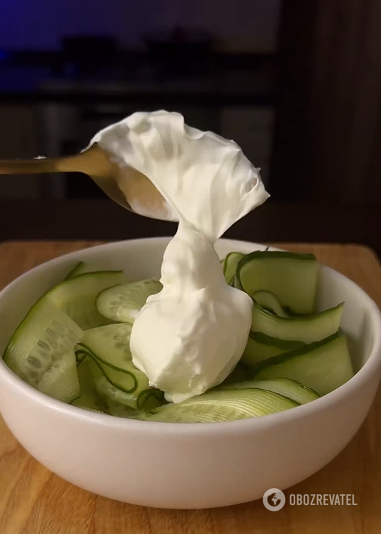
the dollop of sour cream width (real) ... 0.05 m.
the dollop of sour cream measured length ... 0.12 m.
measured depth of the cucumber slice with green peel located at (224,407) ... 0.35 m.
